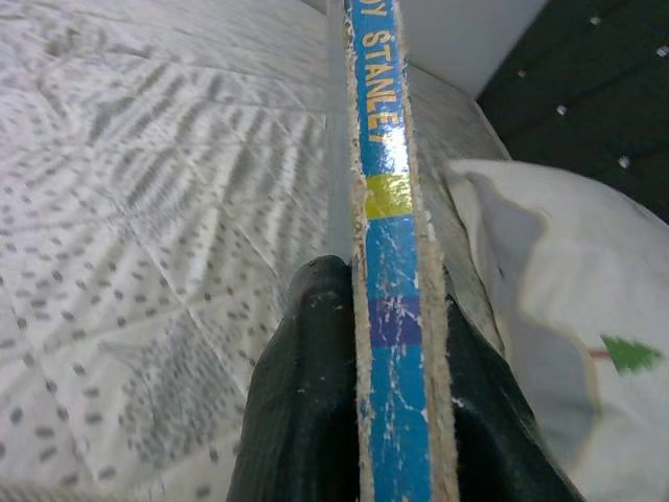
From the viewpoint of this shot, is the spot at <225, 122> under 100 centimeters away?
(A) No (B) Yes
B
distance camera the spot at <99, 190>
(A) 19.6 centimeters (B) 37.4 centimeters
B
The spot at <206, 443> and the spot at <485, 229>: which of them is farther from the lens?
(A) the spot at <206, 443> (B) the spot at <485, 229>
B
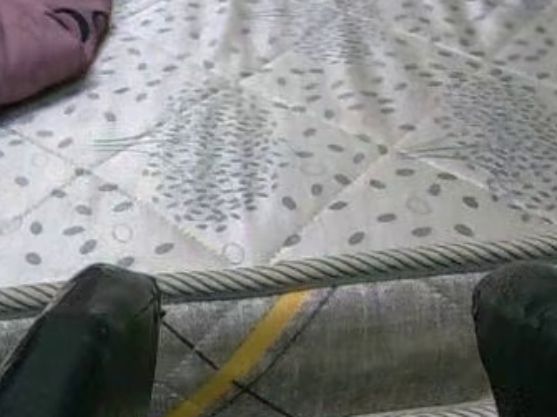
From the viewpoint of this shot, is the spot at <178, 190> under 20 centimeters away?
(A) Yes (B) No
B
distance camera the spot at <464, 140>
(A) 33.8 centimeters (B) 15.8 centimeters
A
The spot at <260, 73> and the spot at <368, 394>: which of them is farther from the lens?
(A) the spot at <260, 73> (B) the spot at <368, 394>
A
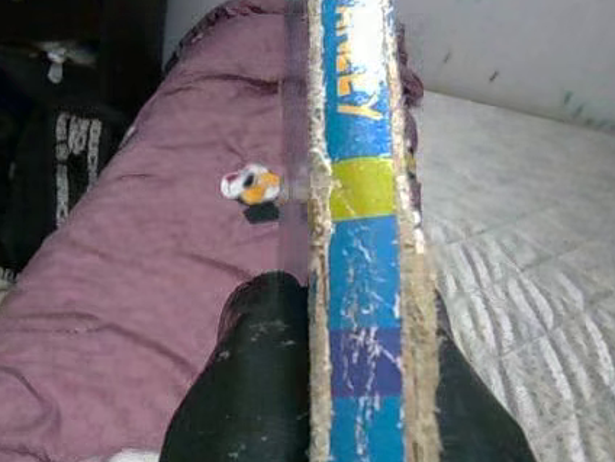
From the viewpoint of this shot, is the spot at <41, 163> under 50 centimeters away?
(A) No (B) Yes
A
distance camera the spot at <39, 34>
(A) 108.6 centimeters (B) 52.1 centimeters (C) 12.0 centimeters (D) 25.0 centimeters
A
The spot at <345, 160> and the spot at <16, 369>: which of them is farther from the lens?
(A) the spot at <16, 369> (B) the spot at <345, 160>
A
